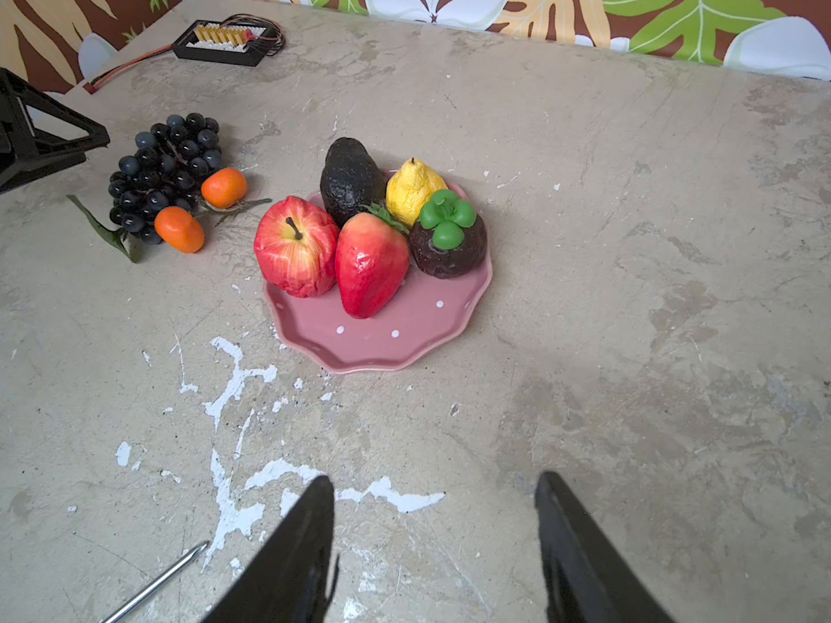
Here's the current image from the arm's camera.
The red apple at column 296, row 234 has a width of 59 mm.
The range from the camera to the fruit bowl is 319 mm.
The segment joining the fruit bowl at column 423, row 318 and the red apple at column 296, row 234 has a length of 116 mm.
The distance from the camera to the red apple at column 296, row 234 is 291 mm.
